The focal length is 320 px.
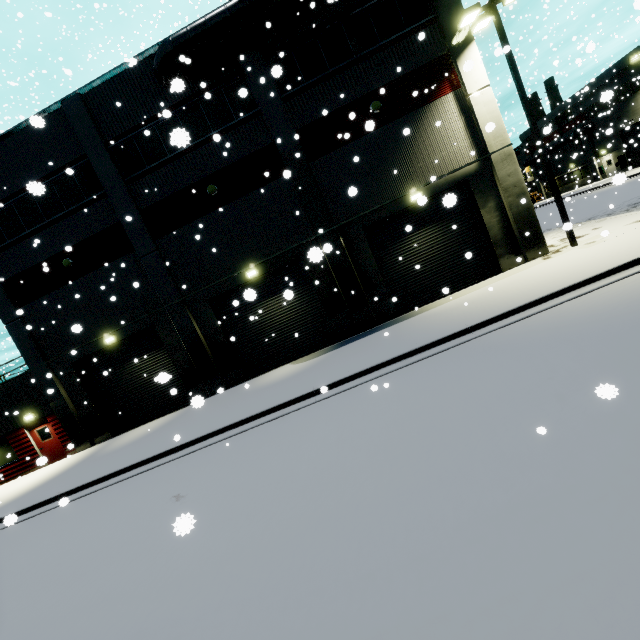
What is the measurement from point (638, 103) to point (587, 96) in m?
6.53

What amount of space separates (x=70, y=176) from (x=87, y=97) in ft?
11.6

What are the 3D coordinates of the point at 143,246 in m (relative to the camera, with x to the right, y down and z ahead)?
(-8.24, -3.43, 14.95)

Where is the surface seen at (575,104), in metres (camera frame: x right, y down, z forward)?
(31.56, -26.62, 39.53)

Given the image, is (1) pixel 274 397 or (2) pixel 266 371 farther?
(2) pixel 266 371

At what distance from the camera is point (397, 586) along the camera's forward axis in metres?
3.39

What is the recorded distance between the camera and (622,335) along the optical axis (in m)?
6.04

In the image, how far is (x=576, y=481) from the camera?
3.63 metres

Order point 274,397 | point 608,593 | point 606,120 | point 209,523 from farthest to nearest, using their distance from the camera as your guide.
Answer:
1. point 606,120
2. point 274,397
3. point 209,523
4. point 608,593

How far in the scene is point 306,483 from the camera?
5871 millimetres

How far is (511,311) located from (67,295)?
19.1m

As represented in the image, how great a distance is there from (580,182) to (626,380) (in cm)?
5366

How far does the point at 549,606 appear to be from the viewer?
8.82ft

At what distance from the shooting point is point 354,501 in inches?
191

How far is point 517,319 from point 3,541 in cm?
1662

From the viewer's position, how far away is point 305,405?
9609 mm

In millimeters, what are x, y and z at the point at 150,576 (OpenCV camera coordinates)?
(-2789, 4221, 5266)

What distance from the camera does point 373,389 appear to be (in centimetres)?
732

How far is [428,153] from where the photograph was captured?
13805mm

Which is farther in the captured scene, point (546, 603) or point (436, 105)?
point (436, 105)

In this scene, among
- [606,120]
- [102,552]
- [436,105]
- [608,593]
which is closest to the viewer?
[608,593]

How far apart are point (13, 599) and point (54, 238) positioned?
14.6m

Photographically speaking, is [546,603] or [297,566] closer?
[546,603]
